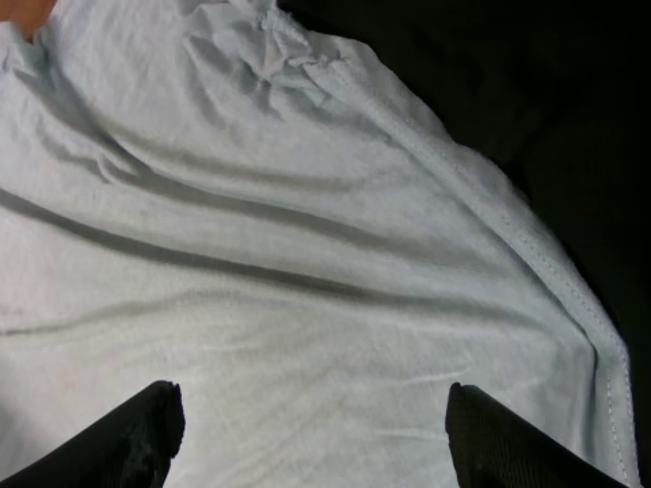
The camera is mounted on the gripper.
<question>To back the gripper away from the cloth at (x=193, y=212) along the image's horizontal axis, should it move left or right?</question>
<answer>right</answer>
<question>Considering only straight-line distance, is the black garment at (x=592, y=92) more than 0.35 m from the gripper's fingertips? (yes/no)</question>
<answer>no</answer>
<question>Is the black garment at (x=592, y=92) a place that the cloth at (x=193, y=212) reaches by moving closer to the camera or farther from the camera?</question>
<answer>closer</answer>
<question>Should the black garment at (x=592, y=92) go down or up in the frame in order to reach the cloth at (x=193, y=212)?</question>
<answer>down</answer>
